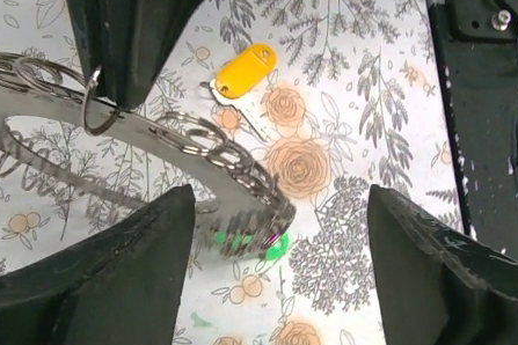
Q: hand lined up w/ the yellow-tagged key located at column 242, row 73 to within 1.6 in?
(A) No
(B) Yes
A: A
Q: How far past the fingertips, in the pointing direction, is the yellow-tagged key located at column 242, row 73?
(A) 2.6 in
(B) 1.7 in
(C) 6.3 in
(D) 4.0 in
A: C
